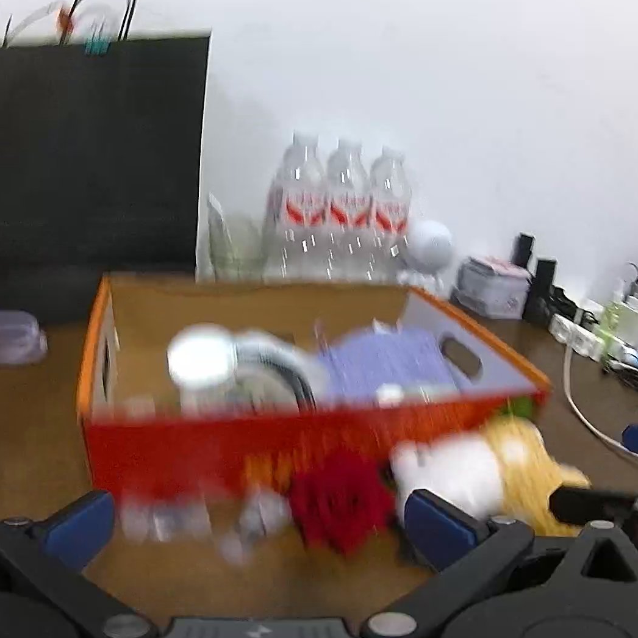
Depth reading at the worktop? Roughly is fine. 33 cm
How wide should I open the fingers to get around the red flower? Roughly is fine. 5 cm
Give an estimate of the distance between the red flower seen at (338, 510) and the orange box seen at (312, 442). Roughly is fine. 4 cm
